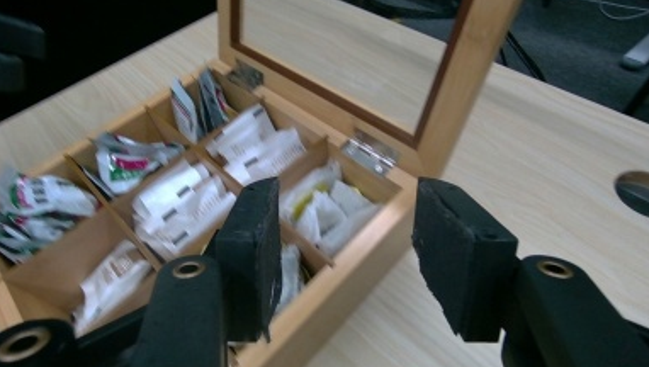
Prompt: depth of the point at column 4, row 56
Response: roughly 231 mm

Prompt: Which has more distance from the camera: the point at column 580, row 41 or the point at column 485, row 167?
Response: the point at column 580, row 41

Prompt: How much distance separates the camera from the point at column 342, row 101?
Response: roughly 264 mm

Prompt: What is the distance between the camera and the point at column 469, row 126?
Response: roughly 366 mm

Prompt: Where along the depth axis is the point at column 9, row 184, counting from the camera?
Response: roughly 241 mm

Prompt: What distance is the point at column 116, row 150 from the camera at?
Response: roughly 279 mm

